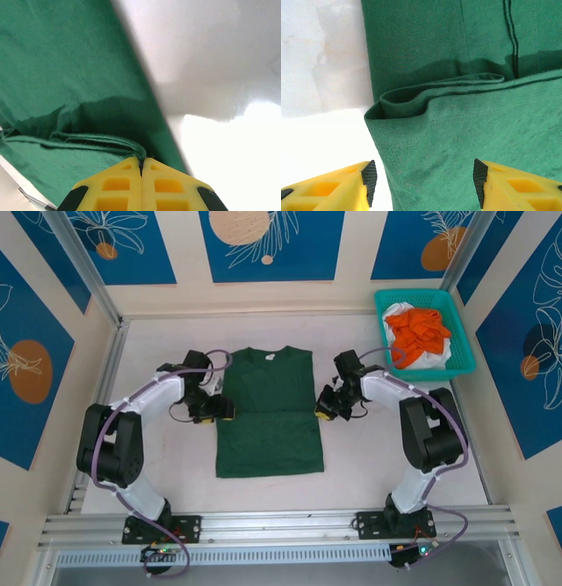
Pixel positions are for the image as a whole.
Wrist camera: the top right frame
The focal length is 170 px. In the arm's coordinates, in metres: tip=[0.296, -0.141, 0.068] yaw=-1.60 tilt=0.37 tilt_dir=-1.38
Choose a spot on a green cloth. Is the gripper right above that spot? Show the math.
Green cloth: pixel (465, 132)
Spot straight below the gripper: (413, 148)
Error right in the picture ≈ 0.045 m
Error up in the picture ≈ -0.002 m
Picture right, in the arm's axes = (cos(yaw), sin(yaw)) = (cos(-1.60), sin(-1.60)) = (-0.029, -1.000)
Picture up, in the arm's axes = (-sin(yaw), cos(yaw)) = (1.000, -0.029)
Move = error right · picture right + error up · picture up = 0.045 · (-0.029, -1.000) + (-0.002) · (1.000, -0.029) = (-0.003, -0.045) m
Target = tip + move = (0.296, -0.141) + (-0.003, -0.045) = (0.293, -0.186) m
Distance to move = √((-0.003)² + (-0.045)²) = 0.045 m
Lined up (within 0.02 m)? 0.045 ≥ 0.02, so no
